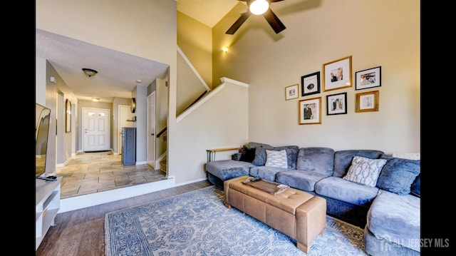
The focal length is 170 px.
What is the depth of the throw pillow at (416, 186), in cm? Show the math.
Opposite edges: (419, 173), (419, 197)
Real span: about 26.7 cm
Apparent span = 197 - 173 = 24 px
Distance = focal length * real span / apparent span = 170 * 26.7 / 24 = 189.1 cm
